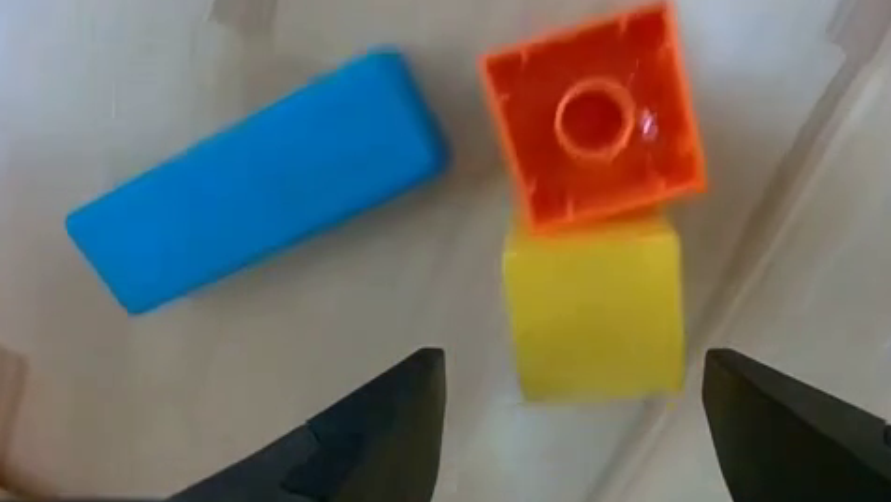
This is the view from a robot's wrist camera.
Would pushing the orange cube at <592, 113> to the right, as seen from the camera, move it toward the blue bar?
no
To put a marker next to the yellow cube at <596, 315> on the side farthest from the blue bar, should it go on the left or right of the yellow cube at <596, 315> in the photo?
right
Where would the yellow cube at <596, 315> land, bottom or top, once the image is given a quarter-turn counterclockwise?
top
